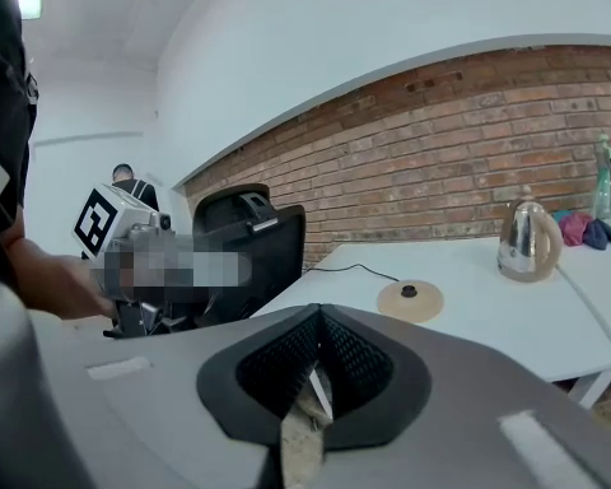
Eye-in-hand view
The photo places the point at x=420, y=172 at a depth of 65.2 cm.
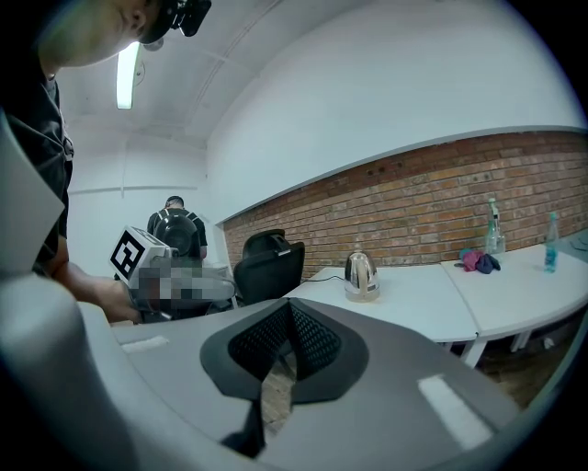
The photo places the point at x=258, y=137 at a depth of 132.3 cm.
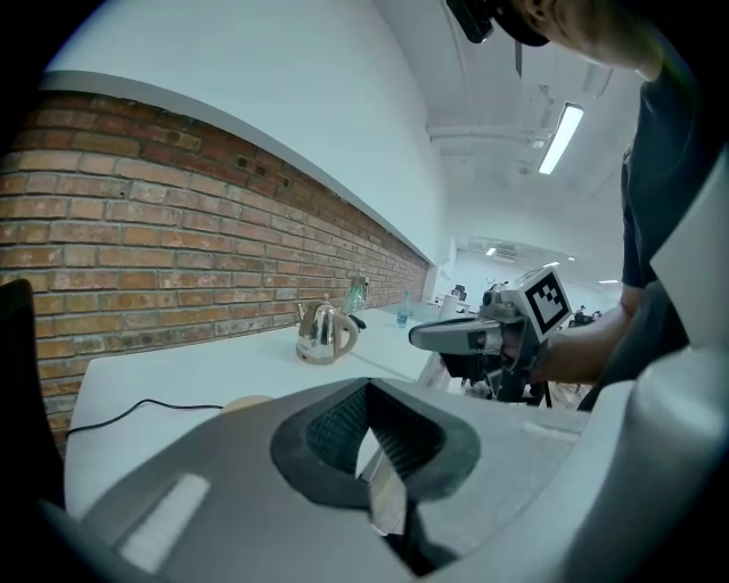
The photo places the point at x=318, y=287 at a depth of 91.0 cm.
